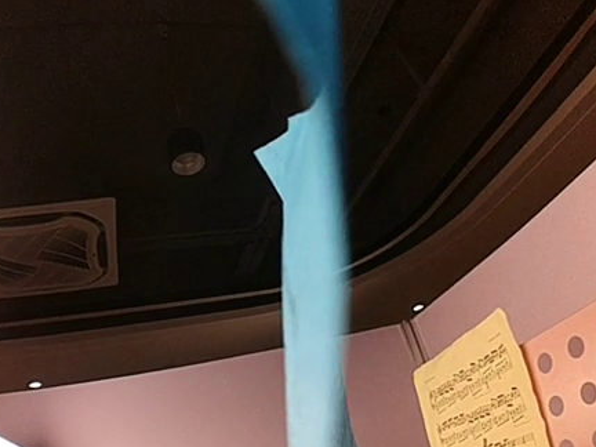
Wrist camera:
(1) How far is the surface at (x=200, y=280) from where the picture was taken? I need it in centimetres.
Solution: 333
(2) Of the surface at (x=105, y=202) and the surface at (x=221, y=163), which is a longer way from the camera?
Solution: surface at (x=221, y=163)
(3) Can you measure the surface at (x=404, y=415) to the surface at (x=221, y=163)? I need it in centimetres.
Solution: 198
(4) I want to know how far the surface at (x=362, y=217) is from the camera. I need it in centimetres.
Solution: 335
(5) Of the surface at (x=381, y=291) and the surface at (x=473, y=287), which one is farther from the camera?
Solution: surface at (x=381, y=291)
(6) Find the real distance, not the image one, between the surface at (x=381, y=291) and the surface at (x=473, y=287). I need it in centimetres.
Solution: 269
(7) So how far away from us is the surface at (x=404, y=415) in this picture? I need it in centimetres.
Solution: 103
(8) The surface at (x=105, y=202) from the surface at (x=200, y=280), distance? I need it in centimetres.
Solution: 134
